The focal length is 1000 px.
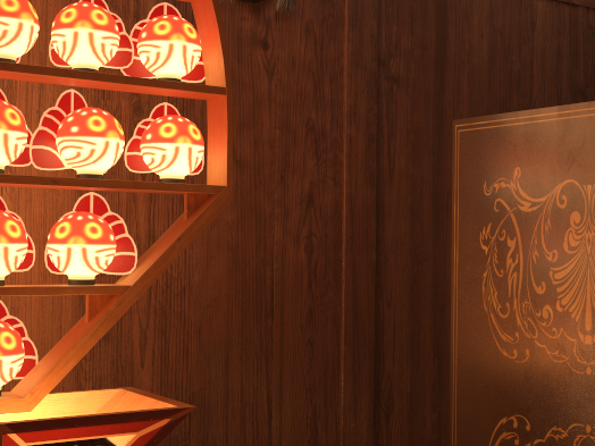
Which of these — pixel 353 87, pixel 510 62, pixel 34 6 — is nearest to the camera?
pixel 34 6

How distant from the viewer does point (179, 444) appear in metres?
2.87

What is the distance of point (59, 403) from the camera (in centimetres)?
227

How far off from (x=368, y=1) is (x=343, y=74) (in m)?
0.26

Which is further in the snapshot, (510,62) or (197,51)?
(510,62)

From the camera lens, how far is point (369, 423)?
10.5 ft

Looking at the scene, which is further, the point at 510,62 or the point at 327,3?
the point at 510,62

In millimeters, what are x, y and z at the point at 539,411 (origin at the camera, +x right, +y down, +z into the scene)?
(508, 395, 2064)

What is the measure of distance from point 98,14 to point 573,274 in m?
1.11

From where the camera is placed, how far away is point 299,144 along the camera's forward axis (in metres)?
3.10

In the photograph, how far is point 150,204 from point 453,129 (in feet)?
3.13

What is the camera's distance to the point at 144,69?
2.31 meters

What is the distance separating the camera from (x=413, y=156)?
10.9 feet

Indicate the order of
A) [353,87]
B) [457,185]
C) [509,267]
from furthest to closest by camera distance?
[353,87]
[457,185]
[509,267]

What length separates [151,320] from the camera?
284cm

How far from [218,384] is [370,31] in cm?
121

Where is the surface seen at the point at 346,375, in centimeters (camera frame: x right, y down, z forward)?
(16, 48, 315)

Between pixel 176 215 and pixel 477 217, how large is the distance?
3.25 ft

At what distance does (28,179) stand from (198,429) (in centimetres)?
113

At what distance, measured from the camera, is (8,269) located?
2.03 metres

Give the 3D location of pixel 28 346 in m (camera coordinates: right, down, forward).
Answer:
(-0.56, 0.26, 2.14)

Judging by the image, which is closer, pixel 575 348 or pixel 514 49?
pixel 575 348

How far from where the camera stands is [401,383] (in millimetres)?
3282
